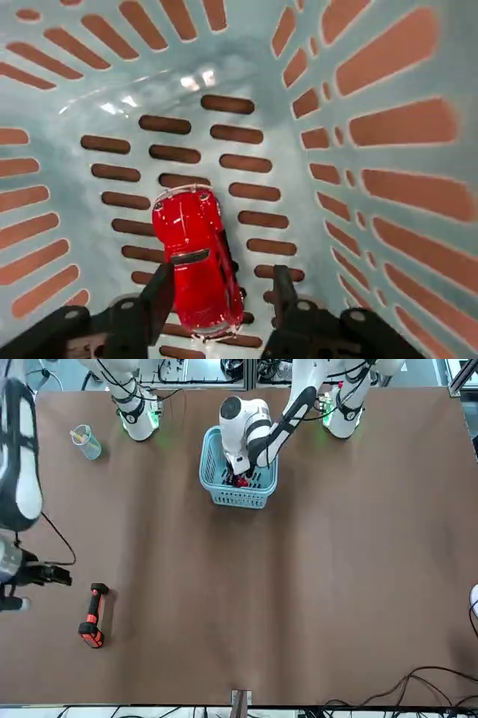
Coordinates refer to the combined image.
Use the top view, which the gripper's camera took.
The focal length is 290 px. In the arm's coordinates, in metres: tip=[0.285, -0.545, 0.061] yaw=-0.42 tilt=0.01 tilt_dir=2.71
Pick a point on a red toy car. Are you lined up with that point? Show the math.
Red toy car: at (196, 262)
Where the gripper would land: (229, 252)
Error right in the picture ≈ -0.020 m
Error up in the picture ≈ -0.001 m
Picture right, in the arm's axes = (cos(yaw), sin(yaw)) = (cos(-0.42), sin(-0.42)) = (0.913, -0.408)
Picture up, in the arm's axes = (-sin(yaw), cos(yaw)) = (0.408, 0.913)
Move = error right · picture right + error up · picture up = -0.020 · (0.913, -0.408) + (-0.001) · (0.408, 0.913) = (-0.019, 0.007) m
New position = tip + move = (0.285, -0.545) + (-0.019, 0.007) = (0.266, -0.538) m
Distance to move = √((-0.019)² + 0.007²) = 0.02025 m
Lined up (within 0.02 m)? 0.02025 ≥ 0.02, so no
